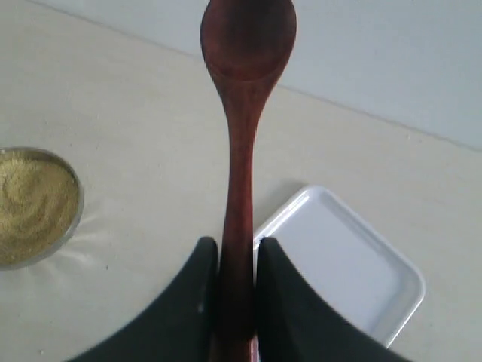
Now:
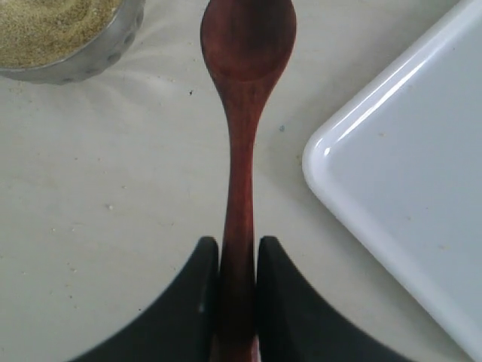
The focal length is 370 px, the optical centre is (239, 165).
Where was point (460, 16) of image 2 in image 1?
[271, 224]
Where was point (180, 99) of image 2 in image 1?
[100, 271]
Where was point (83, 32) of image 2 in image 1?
[37, 232]
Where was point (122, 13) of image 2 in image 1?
[69, 229]
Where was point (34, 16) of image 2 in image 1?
[3, 222]
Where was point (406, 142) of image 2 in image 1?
hidden
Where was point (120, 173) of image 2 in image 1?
[52, 328]
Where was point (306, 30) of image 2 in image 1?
[186, 226]
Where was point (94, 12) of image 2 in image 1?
[46, 219]
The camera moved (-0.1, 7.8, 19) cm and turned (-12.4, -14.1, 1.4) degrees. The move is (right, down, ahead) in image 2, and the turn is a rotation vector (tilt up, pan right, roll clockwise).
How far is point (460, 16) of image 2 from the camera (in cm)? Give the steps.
In image 1: (271, 224)
Lens distortion: small
Without the rotation = (271, 224) rotated by (12.4, 14.1, -1.4) degrees = (367, 142)
Shift in y = 142 - 16 = 126 px
Pixels from centre = 142 - 165 = -23 px
Depth = (focal length * move down - pixels from centre * move ahead) / shift = (370 * 7.8 - (-23) * 19) / 126 = (2886 - (-437)) / 126 = 3323 / 126 = 26.4 cm
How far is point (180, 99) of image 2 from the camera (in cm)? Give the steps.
In image 1: (100, 271)
Lens distortion: small
Without the rotation = (100, 271) rotated by (12.4, 14.1, -1.4) degrees = (202, 186)
Shift in y = 186 - 99 = 87 px
Pixels from centre = 186 - 165 = 21 px
Depth = (focal length * move down - pixels from centre * move ahead) / shift = (370 * 7.8 - 21 * 19) / 87 = (2886 - 399) / 87 = 2487 / 87 = 28.6 cm
